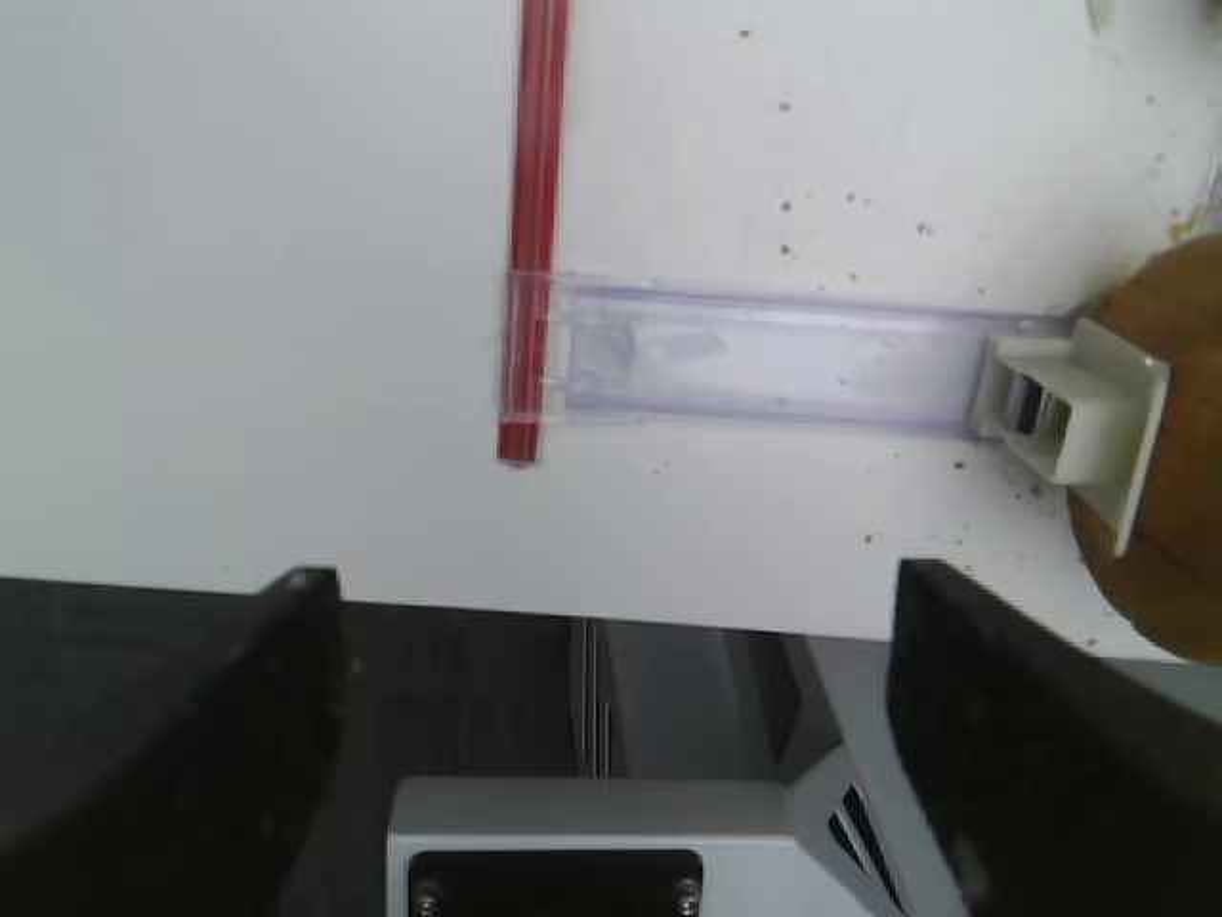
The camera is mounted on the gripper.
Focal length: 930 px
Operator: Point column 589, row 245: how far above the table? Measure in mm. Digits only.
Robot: 0
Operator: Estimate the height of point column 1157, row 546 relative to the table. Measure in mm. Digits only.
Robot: 57
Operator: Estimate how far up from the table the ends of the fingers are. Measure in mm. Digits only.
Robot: 126
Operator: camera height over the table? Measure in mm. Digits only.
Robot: 229
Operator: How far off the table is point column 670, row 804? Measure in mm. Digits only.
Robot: 17
